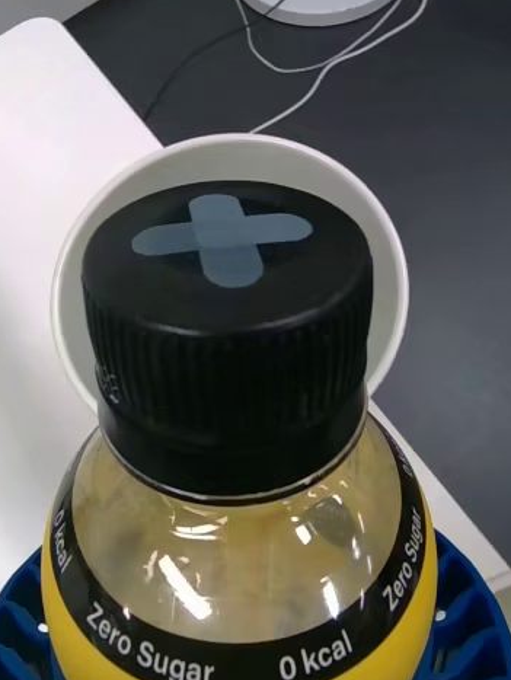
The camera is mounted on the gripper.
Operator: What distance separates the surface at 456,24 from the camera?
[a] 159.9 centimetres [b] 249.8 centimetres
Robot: [a]
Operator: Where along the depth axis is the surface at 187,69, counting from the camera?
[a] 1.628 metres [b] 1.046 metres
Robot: [a]
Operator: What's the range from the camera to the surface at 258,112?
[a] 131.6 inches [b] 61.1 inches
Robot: [b]
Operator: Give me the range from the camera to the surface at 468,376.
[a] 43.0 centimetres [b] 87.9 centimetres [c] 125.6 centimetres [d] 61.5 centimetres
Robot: [c]
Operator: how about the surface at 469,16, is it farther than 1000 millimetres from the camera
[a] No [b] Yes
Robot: [b]
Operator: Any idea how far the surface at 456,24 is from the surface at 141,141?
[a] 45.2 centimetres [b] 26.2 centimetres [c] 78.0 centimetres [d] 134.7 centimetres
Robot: [d]
